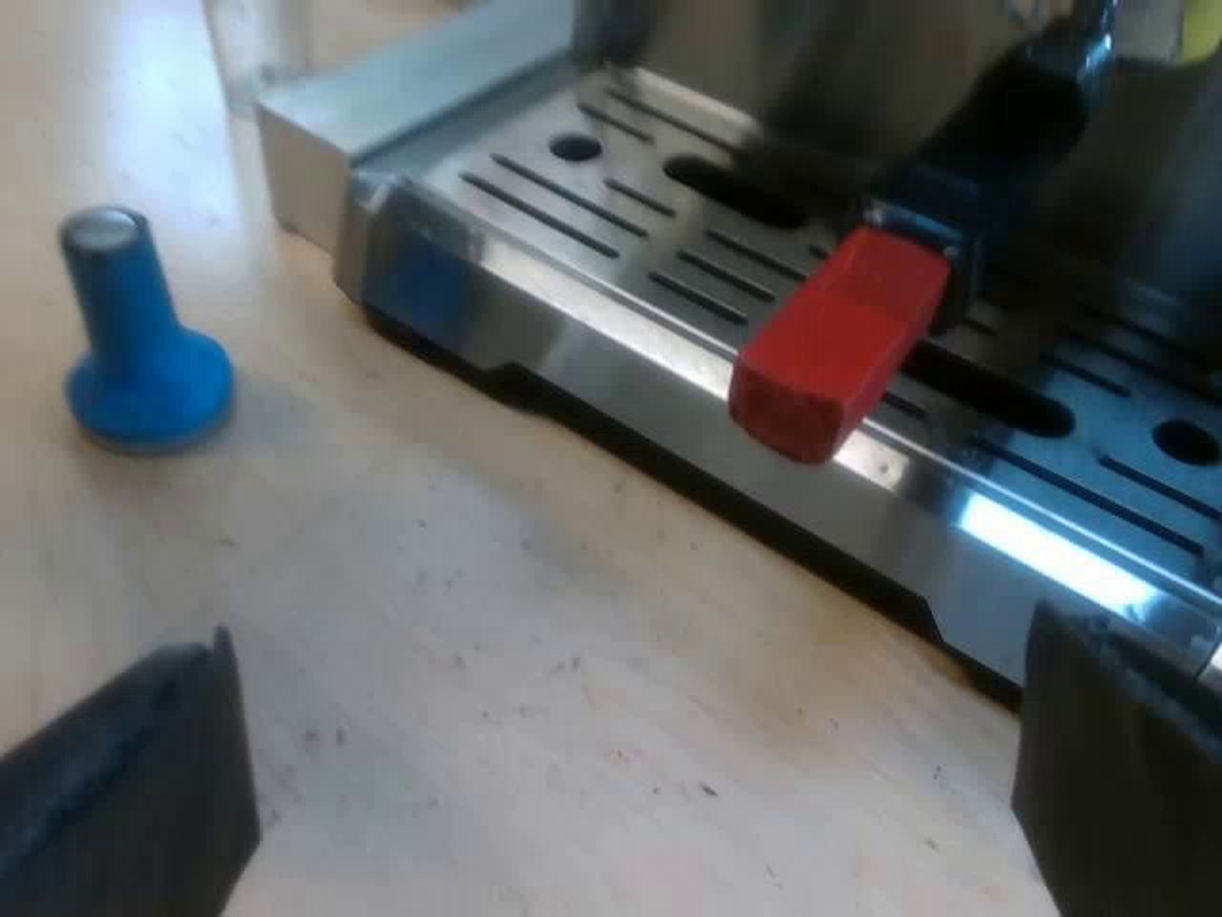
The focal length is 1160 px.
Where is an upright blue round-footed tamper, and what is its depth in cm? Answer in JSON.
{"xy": [140, 344], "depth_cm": 35.5}
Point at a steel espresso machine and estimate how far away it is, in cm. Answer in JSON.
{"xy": [631, 365], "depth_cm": 34.8}
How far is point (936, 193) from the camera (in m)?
0.219
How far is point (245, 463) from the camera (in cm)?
37.4
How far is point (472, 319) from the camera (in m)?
0.379
